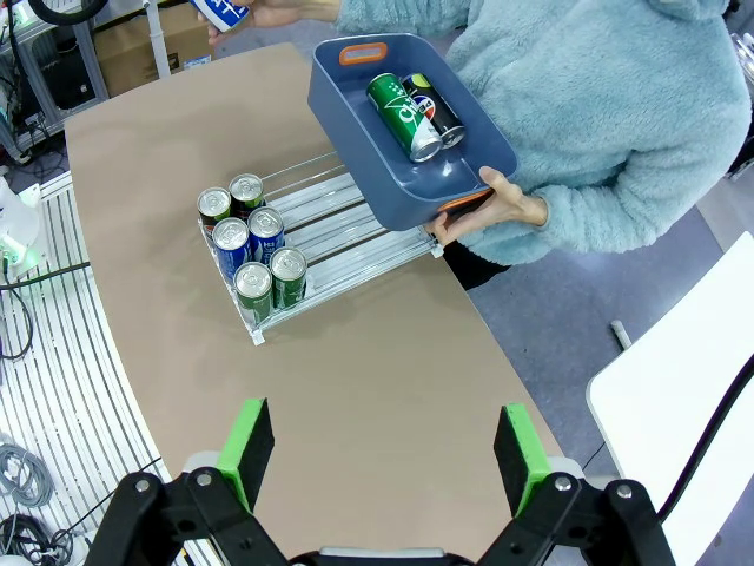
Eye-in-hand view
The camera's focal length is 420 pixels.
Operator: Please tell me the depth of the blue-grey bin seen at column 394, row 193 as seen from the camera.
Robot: about 19 inches
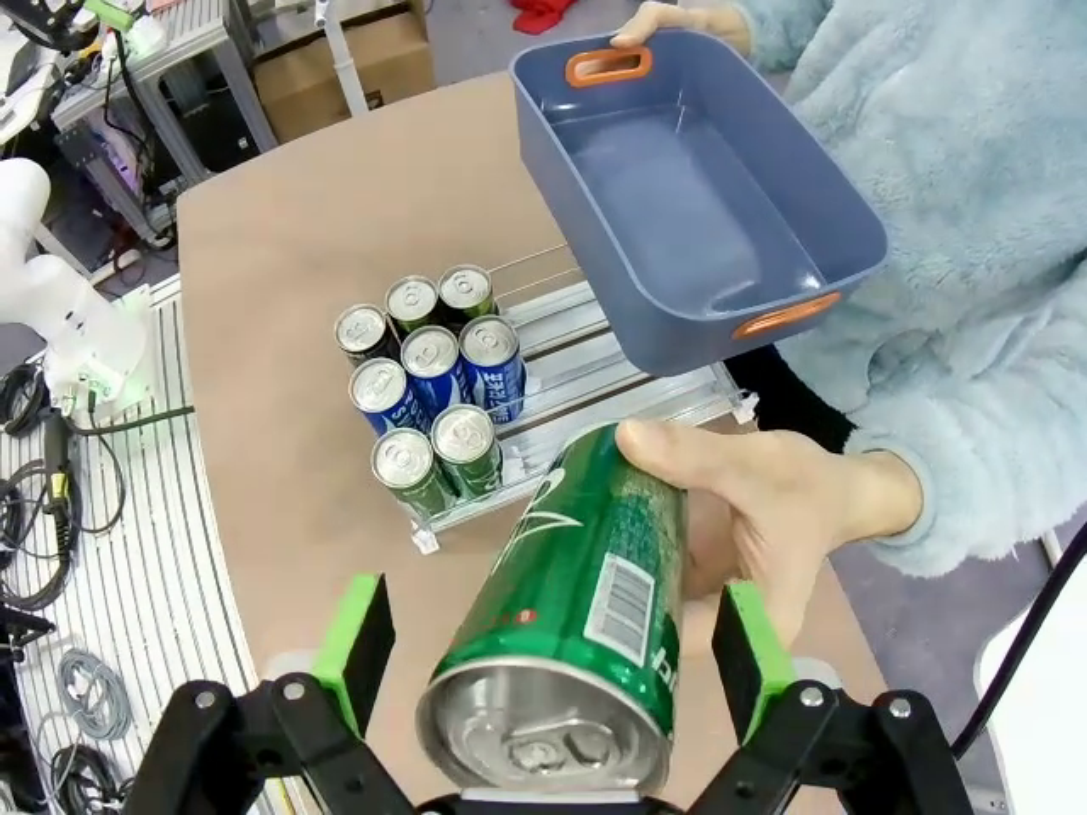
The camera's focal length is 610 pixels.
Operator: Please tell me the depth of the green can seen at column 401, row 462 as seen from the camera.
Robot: about 19 inches
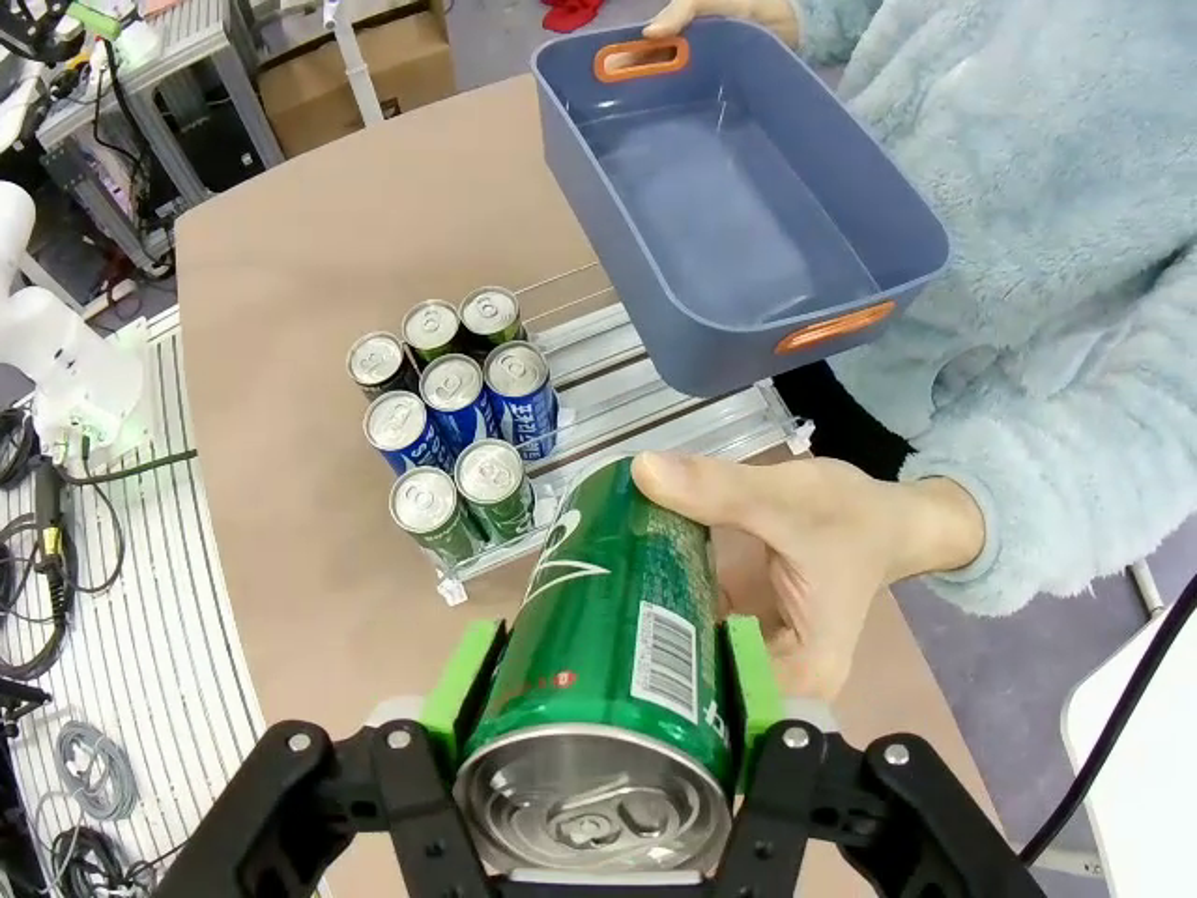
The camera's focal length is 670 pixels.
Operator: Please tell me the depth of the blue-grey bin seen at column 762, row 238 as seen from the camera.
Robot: about 18 inches
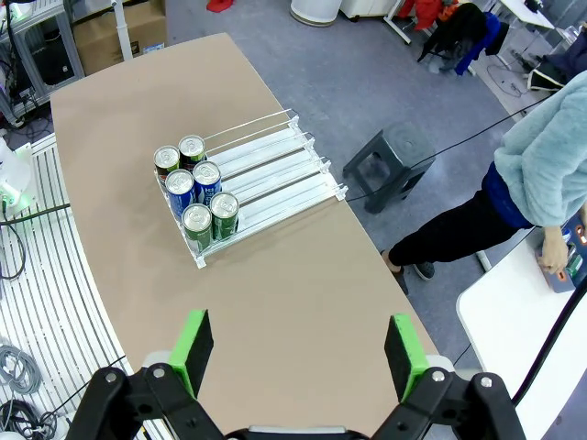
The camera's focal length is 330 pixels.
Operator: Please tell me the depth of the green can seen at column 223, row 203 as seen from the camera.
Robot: about 22 inches
